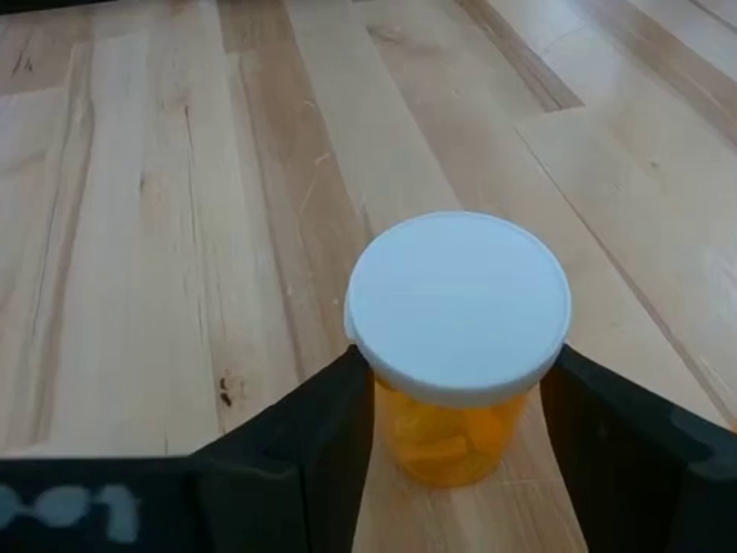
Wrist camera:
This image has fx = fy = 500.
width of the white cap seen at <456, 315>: 4 cm.
